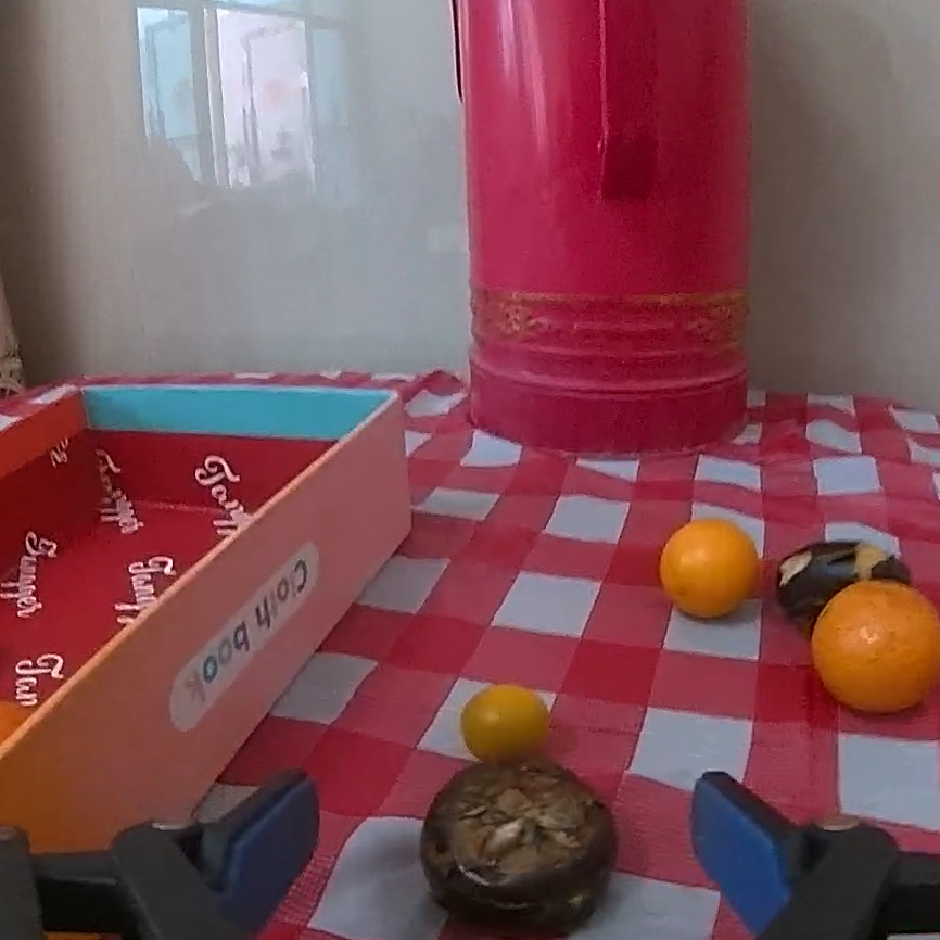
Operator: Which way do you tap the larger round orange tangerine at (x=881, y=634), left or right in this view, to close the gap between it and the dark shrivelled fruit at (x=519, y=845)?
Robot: Left.
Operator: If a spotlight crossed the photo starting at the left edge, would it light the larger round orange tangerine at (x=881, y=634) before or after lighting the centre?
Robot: After.
